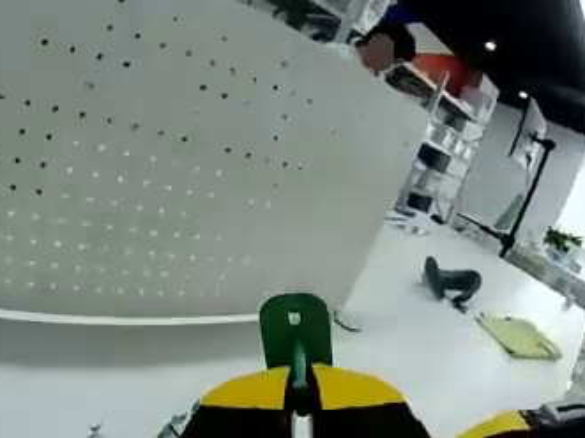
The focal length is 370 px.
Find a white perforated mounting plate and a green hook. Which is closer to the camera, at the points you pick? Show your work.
White perforated mounting plate: at (108, 184), depth ~ 32.1 cm
Green hook: at (292, 329), depth ~ 12.6 cm
Comparison: 12.6 < 32.1
Closer: green hook
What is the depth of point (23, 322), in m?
0.307
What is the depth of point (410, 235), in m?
1.425
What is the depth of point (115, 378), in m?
0.308
